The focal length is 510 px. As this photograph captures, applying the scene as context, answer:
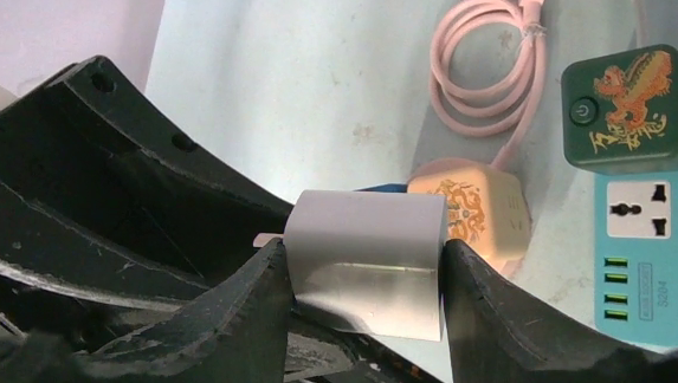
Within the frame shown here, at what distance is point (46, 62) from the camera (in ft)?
2.216

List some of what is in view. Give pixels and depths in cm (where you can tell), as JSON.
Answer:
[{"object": "coiled pink cable", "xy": [479, 71]}, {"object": "free white socket", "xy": [633, 211], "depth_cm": 28.8}, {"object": "peach cube adapter", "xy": [469, 213], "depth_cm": 29.4}, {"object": "dark green cube adapter", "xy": [631, 123], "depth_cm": 23.7}]

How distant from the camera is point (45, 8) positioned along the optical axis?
0.654 meters

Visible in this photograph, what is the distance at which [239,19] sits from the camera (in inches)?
23.04

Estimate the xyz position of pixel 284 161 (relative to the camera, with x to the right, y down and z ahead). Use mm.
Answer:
(-55, -31, 525)

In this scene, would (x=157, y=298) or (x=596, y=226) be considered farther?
(x=596, y=226)

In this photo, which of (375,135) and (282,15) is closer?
(375,135)

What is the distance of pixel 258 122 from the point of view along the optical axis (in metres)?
0.556

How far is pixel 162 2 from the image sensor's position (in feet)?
2.458

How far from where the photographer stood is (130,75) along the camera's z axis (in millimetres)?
755

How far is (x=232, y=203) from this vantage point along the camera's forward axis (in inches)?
6.84

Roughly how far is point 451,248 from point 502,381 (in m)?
0.058

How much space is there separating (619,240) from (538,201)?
0.230ft

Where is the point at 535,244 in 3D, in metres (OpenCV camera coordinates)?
(0.140, 0.037, 0.353)

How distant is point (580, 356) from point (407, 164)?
14.35 inches

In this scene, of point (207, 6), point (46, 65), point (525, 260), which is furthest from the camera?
point (46, 65)

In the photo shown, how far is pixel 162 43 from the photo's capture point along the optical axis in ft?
2.270

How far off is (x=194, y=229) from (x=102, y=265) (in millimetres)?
47
